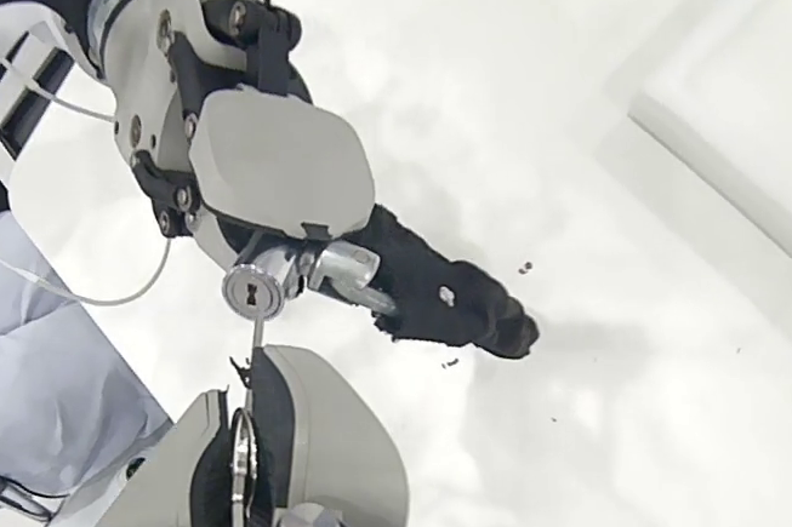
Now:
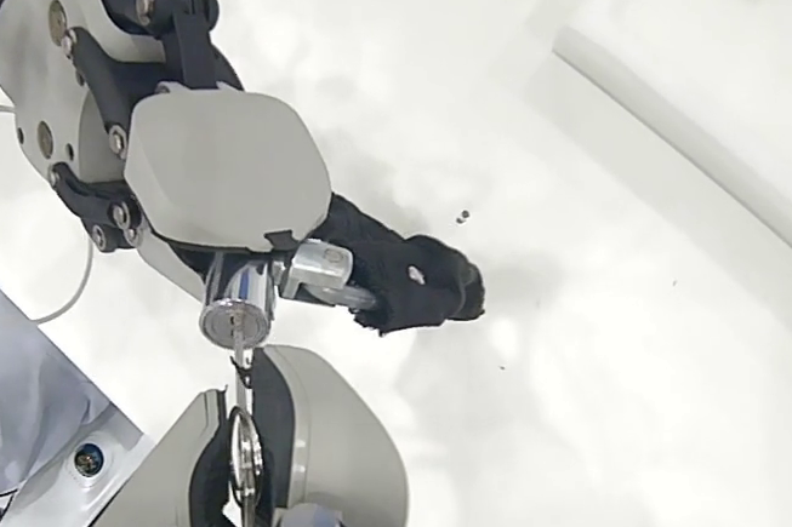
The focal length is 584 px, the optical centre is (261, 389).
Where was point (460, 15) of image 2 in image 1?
[538, 76]
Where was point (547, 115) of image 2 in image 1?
[618, 176]
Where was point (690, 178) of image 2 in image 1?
[761, 247]
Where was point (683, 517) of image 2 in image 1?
out of view
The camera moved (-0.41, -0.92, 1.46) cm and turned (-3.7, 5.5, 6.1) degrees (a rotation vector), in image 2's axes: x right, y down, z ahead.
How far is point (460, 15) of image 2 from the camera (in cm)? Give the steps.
In image 1: (538, 76)
Lens distortion: too large to triangulate
Depth ~ 37.8 cm
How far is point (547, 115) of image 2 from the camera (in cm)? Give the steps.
In image 1: (618, 176)
Lens distortion: too large to triangulate
Depth ~ 36.8 cm
